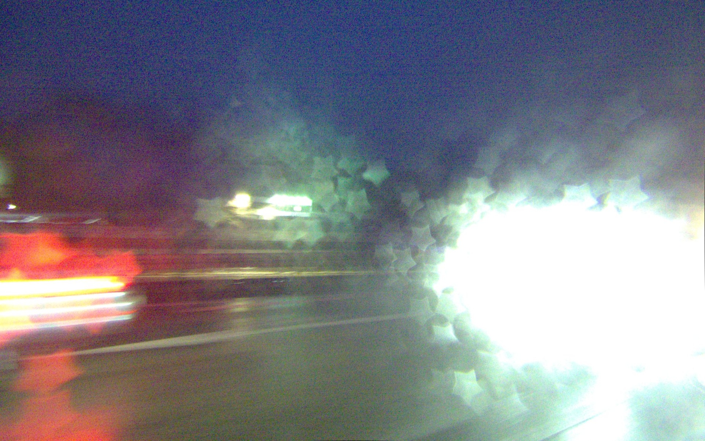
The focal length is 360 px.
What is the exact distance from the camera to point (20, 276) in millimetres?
3395

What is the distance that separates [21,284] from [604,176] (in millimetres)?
28119

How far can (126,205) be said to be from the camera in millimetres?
22289

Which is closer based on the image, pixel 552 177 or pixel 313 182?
pixel 552 177

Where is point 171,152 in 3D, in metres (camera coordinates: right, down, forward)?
(-11.31, -4.16, 22.28)

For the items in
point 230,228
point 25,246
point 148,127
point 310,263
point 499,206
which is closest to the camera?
point 25,246

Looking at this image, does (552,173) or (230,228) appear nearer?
(552,173)

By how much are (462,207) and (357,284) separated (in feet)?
89.1

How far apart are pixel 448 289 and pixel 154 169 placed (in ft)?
67.8

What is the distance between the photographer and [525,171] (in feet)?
95.2

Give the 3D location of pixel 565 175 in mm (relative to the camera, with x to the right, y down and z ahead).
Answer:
(3220, -695, 5531)

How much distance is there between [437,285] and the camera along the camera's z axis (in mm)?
8822

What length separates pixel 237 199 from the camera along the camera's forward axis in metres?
34.5

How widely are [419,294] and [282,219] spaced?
20621 millimetres

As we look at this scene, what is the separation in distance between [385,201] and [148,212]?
1751cm

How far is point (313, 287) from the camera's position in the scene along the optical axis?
864 cm

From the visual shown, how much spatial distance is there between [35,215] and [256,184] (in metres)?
26.8

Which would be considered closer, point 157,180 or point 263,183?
point 157,180

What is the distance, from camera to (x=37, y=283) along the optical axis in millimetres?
3470

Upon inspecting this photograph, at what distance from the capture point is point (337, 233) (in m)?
44.8

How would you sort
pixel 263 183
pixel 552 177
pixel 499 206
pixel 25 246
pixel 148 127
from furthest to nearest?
pixel 499 206 > pixel 263 183 > pixel 148 127 > pixel 552 177 > pixel 25 246

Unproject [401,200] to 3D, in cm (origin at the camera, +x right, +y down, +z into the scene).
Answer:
(380, -180, 2963)

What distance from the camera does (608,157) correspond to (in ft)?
76.7
